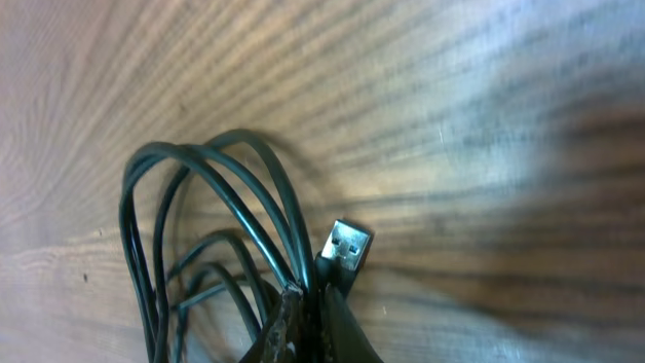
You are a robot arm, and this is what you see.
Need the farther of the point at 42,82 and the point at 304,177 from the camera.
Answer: The point at 42,82.
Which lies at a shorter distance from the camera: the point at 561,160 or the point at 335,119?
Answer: The point at 561,160.
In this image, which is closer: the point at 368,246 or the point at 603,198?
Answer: The point at 603,198.
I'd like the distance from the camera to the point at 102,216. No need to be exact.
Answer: 23 cm.
